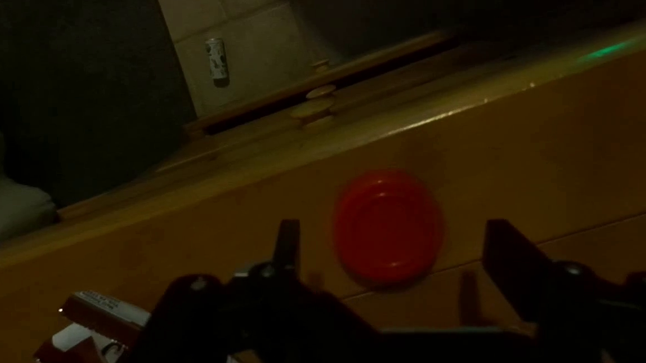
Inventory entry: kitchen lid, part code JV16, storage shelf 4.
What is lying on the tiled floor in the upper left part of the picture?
It is a small, pale cylindrical object with dark markings.
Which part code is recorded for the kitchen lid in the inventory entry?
The recorded part code is JV16.
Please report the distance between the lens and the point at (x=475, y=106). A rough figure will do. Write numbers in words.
one hundred ninety-one millimetres
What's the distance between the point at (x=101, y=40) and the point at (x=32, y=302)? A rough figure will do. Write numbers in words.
nine hundred twenty-four millimetres
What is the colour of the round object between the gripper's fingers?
The round object is red.
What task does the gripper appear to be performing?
Reaching for a round object
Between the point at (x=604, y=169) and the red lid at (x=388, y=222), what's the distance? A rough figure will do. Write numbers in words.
one hundred seven millimetres
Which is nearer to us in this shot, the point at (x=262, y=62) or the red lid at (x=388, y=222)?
the red lid at (x=388, y=222)
